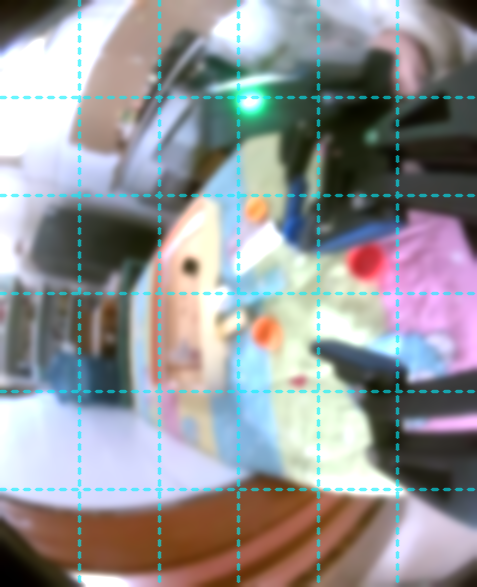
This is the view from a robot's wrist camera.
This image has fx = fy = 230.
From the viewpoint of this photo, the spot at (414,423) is 10.9 centimetres away.
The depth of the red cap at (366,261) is 15.7 centimetres.
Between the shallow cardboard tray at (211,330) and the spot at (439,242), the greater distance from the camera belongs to the shallow cardboard tray at (211,330).
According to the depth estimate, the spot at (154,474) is 20.6 centimetres from the camera.
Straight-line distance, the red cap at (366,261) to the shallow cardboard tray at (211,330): 19.8 centimetres.
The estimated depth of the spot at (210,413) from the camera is 29.0 centimetres.
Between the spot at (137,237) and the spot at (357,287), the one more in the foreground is the spot at (357,287).
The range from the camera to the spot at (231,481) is 20.4 centimetres.
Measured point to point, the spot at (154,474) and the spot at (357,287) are 32.8 centimetres apart.
